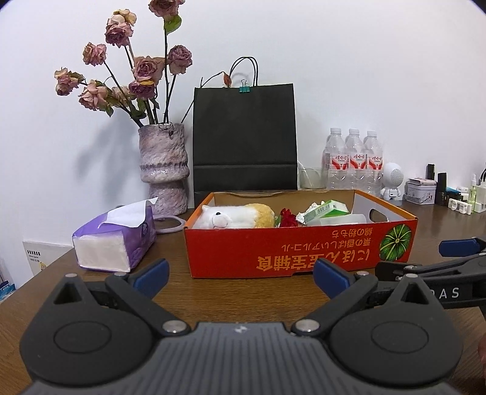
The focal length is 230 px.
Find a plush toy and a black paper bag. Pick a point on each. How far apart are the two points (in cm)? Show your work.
Plush toy: at (255, 214), depth ≈ 33.9 cm
Black paper bag: at (243, 135), depth ≈ 53.0 cm
Gap across the image ≈ 18.3 cm
Depth gap = 53.0 - 33.9 = 19.1 cm
Straight-line distance = √(gap across the image² + depth gap²) = √(18.3² + 19.1²) = 26.5 cm
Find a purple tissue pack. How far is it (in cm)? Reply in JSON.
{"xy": [108, 247], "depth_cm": 27.9}
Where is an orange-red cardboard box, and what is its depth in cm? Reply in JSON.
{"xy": [272, 251], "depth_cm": 26.8}
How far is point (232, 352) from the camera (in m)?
0.049
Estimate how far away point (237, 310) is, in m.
0.223
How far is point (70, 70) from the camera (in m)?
0.567
